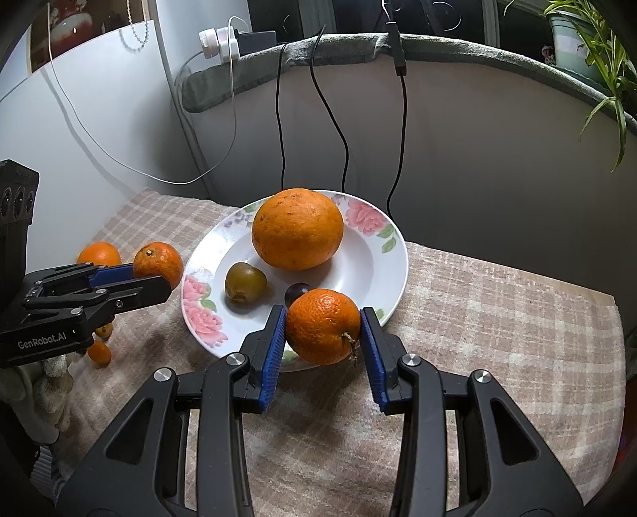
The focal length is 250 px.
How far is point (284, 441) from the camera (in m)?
0.115
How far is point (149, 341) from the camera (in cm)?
17.2
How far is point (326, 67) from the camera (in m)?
0.250
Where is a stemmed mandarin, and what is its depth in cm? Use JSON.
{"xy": [323, 326], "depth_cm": 10.0}
